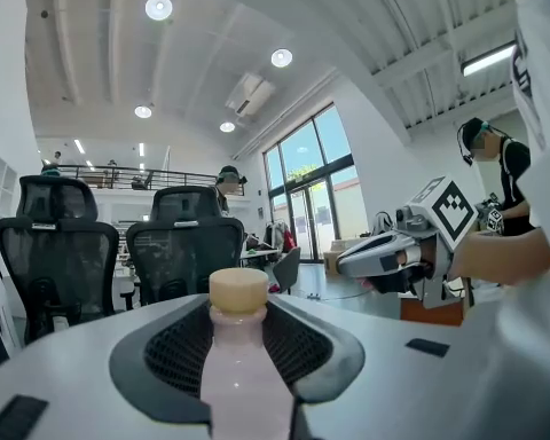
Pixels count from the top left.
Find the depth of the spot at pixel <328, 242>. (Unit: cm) It's roughly 479.6 cm from the lens.
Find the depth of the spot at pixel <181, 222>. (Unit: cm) It's roughly 59.6 cm from the lens.
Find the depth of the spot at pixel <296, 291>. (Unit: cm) It's roughly 272.7 cm from the lens.
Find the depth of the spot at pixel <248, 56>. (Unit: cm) It's roughly 328.1 cm from the lens.
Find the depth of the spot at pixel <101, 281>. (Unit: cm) It's roughly 43.0 cm from the lens.
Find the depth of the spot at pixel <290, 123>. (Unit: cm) It's roughly 497.3 cm from the lens.
